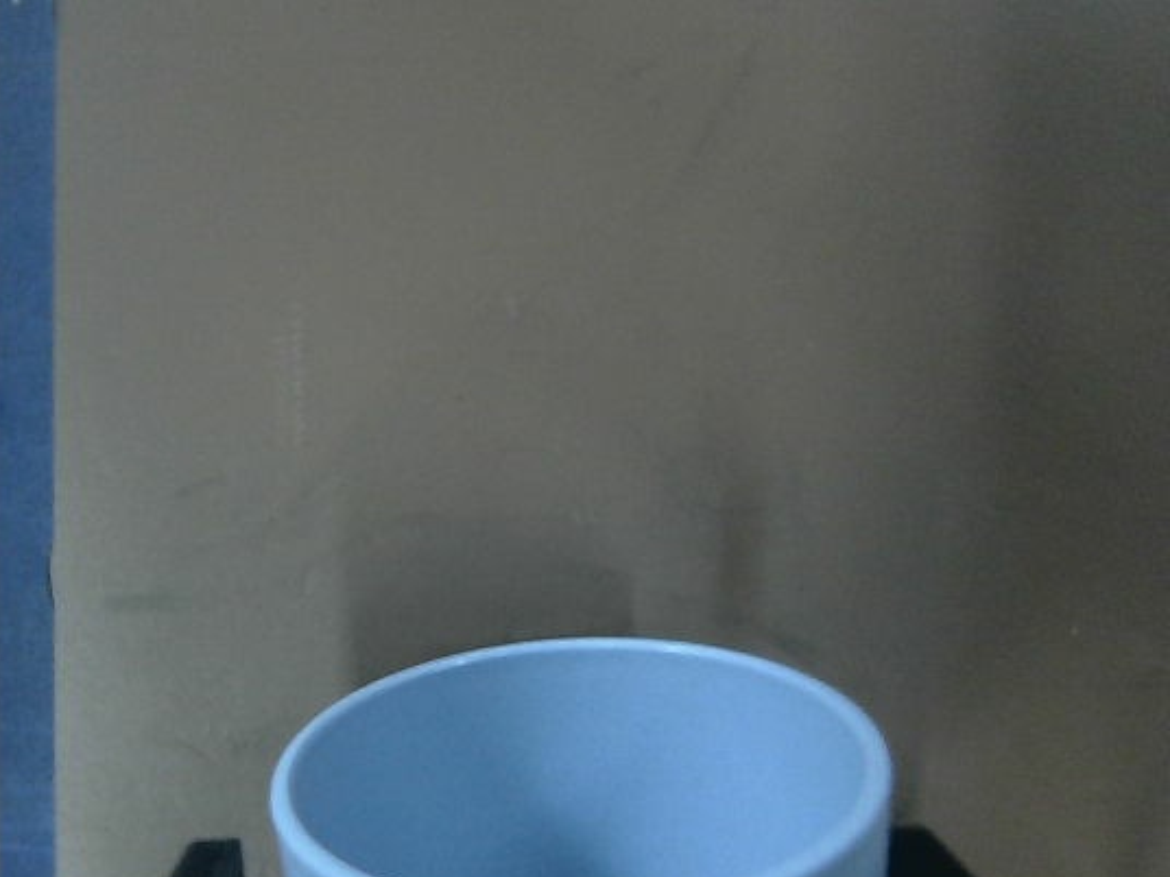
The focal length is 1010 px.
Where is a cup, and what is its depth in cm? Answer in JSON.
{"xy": [551, 823], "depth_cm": 16.8}
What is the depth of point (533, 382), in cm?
17.0
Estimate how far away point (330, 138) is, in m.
0.17
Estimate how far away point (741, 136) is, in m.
0.17
